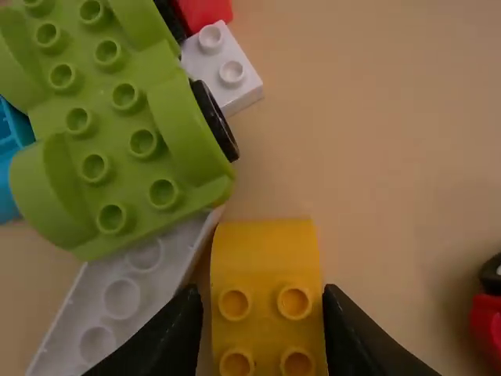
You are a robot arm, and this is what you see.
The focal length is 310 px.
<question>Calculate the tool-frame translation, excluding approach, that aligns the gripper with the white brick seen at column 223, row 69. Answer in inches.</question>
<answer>You'd move 0.5 in to the left and 2.5 in up.</answer>
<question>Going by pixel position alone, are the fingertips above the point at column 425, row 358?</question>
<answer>Yes.</answer>
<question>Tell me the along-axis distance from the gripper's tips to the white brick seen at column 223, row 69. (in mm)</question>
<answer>47 mm in the pointing direction.</answer>
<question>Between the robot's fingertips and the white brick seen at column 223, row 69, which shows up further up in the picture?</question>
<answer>The white brick seen at column 223, row 69 is further up in the picture.</answer>
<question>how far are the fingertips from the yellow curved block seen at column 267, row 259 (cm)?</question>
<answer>Roughly 1.7 cm.</answer>
